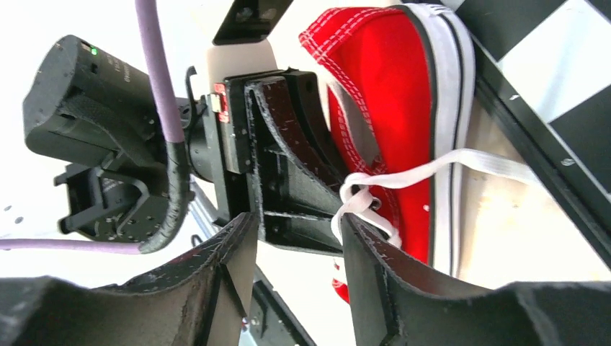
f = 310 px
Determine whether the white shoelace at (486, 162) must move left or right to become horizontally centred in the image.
Left.
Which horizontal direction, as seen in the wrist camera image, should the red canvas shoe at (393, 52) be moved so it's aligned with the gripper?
Left.
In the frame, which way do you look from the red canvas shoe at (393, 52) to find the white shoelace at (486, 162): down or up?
Down.
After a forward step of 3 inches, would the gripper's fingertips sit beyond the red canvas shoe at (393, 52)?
Yes.
